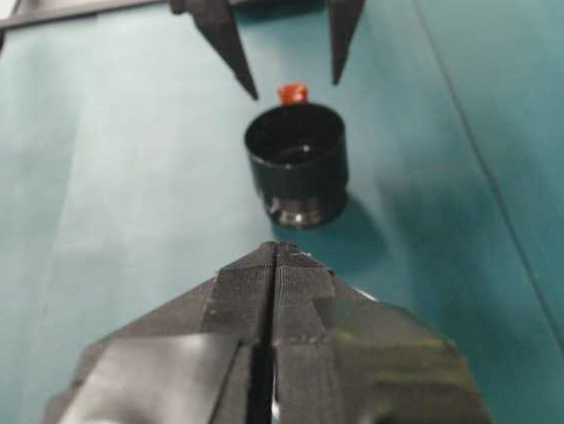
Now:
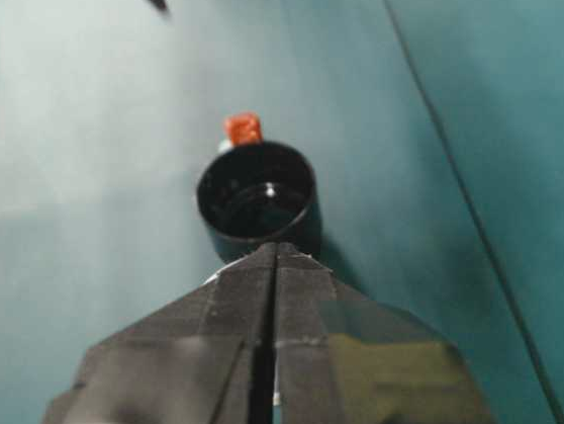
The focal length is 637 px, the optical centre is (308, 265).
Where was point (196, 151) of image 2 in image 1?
[258, 203]
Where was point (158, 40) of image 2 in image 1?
[229, 107]
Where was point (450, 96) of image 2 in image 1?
[504, 165]
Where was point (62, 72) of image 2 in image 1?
[139, 130]
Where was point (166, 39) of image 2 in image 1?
[237, 107]
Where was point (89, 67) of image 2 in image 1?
[164, 127]
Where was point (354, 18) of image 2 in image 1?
[413, 95]
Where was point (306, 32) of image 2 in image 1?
[368, 105]
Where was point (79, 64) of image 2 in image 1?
[155, 124]
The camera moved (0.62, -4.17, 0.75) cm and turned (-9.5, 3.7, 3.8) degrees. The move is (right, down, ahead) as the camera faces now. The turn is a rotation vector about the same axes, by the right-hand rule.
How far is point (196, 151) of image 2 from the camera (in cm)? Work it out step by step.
In image 1: (258, 203)
Lens distortion: small
Without the rotation = (258, 203) rotated by (9.5, -3.7, -3.8) degrees = (206, 98)
Disparity in y = 98 - 151 = -53 px
Pixels from centre = 98 - 265 = -167 px
Depth = (focal length * move down - pixels from centre * move ahead) / disparity = (637 * (-4.17) - (-167) * 0.75) / (-53) = (-2656.29 - (-125.25)) / (-53) = -2531.04 / (-53) = 47.8 cm
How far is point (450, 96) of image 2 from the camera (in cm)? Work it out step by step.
In image 1: (504, 165)
Lens distortion: small
Without the rotation = (504, 165) rotated by (9.5, -3.7, -3.8) degrees = (456, 44)
Disparity in y = 44 - 96 = -52 px
Pixels from centre = 44 - 265 = -221 px
Depth = (focal length * move down - pixels from centre * move ahead) / disparity = (637 * (-4.17) - (-221) * 0.75) / (-52) = (-2656.29 - (-165.75)) / (-52) = -2490.54 / (-52) = 47.9 cm
